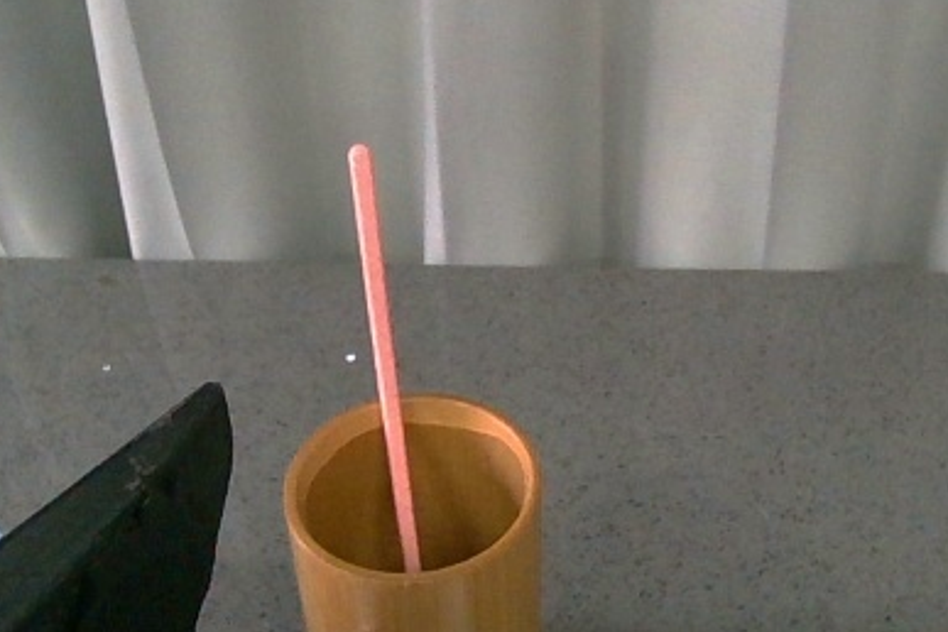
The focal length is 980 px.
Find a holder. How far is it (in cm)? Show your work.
Pixel: (412, 598)
Edges: (297, 581), (537, 581)
Span in pixels = 537 − 297 = 240 px
Real span ≈ 7.4 cm
Depth = focal length × real span ÷ span in pixels = 980 × 7.4 ÷ 240 = 30.2 cm
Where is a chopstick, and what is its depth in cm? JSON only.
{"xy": [383, 341], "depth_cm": 32.9}
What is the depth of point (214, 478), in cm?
9.6
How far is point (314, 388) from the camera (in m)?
0.55
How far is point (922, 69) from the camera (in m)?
0.58
